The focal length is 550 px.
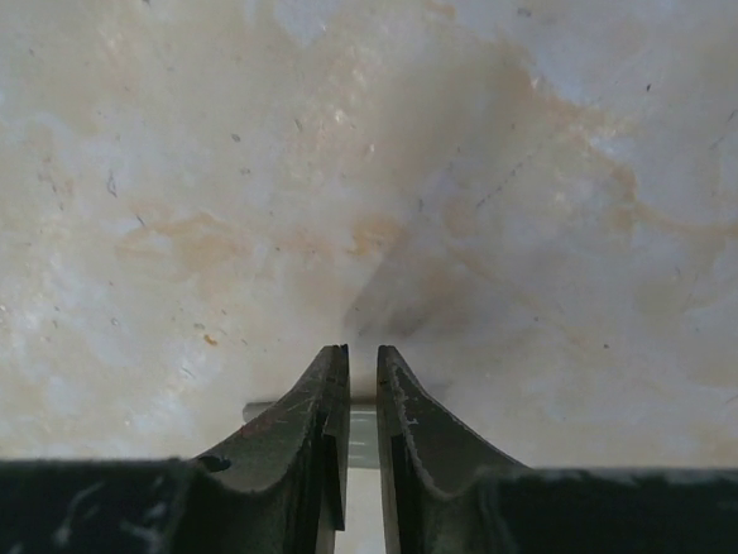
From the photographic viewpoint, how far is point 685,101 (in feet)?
0.37

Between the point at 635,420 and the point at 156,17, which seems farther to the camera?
the point at 635,420

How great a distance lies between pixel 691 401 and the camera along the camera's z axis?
0.15 meters

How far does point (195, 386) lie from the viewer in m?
0.18

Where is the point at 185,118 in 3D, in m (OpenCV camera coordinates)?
(-0.045, -0.039, 0.135)

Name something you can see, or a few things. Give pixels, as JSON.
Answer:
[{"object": "slim grey cylinder", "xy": [255, 411]}]

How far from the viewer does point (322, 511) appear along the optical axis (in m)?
0.09

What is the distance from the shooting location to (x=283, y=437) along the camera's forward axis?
83 millimetres

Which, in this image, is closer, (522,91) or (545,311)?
(522,91)

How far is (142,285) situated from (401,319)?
0.08 meters

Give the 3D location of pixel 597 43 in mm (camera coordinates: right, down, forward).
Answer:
(47, -48, 110)

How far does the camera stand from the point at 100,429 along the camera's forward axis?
0.20 m

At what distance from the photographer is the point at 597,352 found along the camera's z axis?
0.474 ft

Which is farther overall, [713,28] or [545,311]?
[545,311]

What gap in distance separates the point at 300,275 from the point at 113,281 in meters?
0.06

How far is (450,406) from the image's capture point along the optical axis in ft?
0.53

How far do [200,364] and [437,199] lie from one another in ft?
0.31

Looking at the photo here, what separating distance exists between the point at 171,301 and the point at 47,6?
3.18 inches
